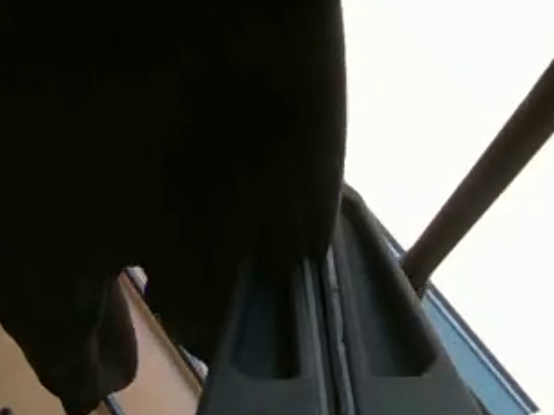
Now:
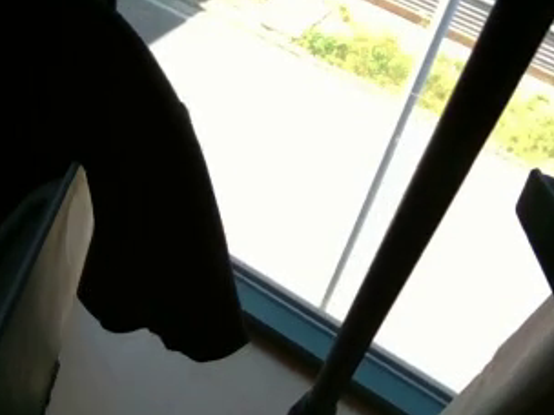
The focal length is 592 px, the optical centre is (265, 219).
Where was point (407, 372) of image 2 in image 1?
[500, 366]
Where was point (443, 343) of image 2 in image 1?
[552, 352]
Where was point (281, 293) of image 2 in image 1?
[396, 242]
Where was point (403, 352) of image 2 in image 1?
[504, 345]
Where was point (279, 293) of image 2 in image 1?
[394, 242]
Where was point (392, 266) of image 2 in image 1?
out of view
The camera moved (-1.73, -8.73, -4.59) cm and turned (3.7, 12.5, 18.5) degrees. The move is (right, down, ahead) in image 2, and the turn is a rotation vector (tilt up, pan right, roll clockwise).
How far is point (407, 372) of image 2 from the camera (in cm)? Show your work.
Match in image 1: (500, 366)
Lens distortion: small
With the camera's turn undone = (500, 366) rotated by (-3.7, -12.5, -18.5) degrees = (402, 337)
Shift in y = 337 - 372 = -35 px
Pixels from centre = 337 - 219 = 118 px
Depth = (focal length * move down - pixels from centre * move ahead) / shift = (592 * (-8.73) - 118 * (-4.59)) / (-35) = (-5168.16 - (-541.62)) / (-35) = -4626.54 / (-35) = 132.2 cm
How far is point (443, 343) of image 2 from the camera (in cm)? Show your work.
Match in image 1: (552, 352)
Lens distortion: small
With the camera's turn undone = (552, 352) rotated by (-3.7, -12.5, -18.5) degrees = (440, 308)
Shift in y = 308 - 343 = -35 px
Pixels from centre = 308 - 219 = 89 px
Depth = (focal length * move down - pixels from centre * move ahead) / shift = (592 * (-8.73) - 89 * (-4.59)) / (-35) = (-5168.16 - (-408.51)) / (-35) = -4759.65 / (-35) = 136.0 cm
